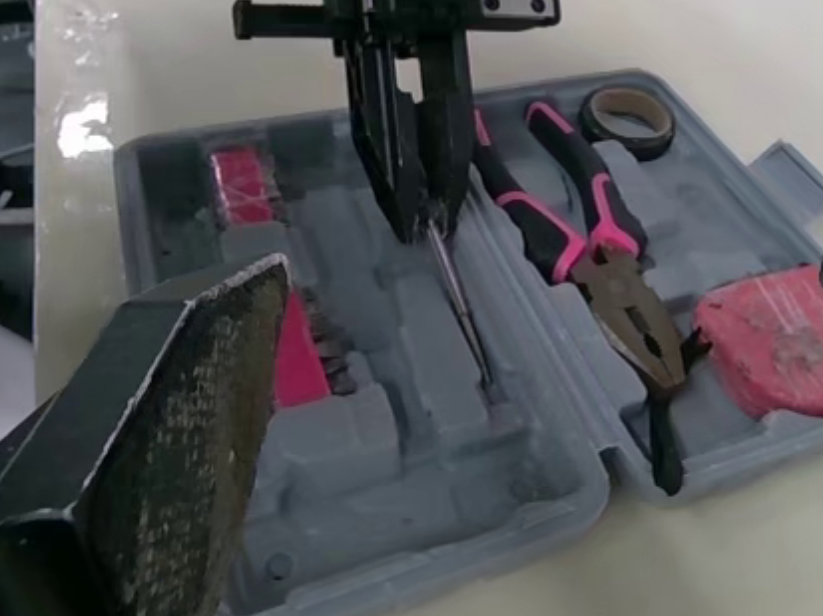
**Estimate the tape roll's real width, not how big it looks in the image. Measure in cm. Use a full sentence.**
A gripper closing on the tape roll needs an opening of about 4.1 centimeters.

**Taking depth into account, what's the distance between the tool case at (423, 481) and the screwdriver at (457, 300)? Measure in cm. Use a full sentence.**
The distance of the tool case at (423, 481) from the screwdriver at (457, 300) is about 6.5 centimeters.

**Of the tool case and the screwdriver, which one is farther from the camera? Use a full sentence.**
Of the pair the screwdriver and the tool case, the one farther out is the screwdriver.

